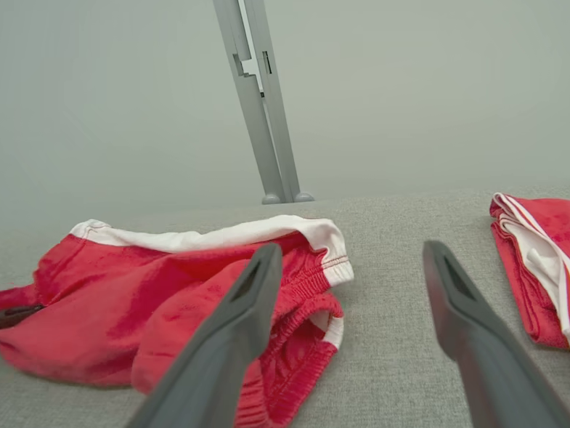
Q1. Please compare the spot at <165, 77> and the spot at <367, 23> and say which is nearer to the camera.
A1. The spot at <367, 23>.

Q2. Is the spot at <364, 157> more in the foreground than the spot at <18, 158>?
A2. Yes.

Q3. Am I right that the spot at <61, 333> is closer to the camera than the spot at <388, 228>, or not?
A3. Yes.

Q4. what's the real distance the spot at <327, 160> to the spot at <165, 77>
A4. 32.2 centimetres.

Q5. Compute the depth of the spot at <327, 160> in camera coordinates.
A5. 67.9 centimetres.

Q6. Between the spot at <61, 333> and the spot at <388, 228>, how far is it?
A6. 25.5 centimetres.

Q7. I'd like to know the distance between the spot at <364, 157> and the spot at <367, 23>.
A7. 22.0 centimetres.

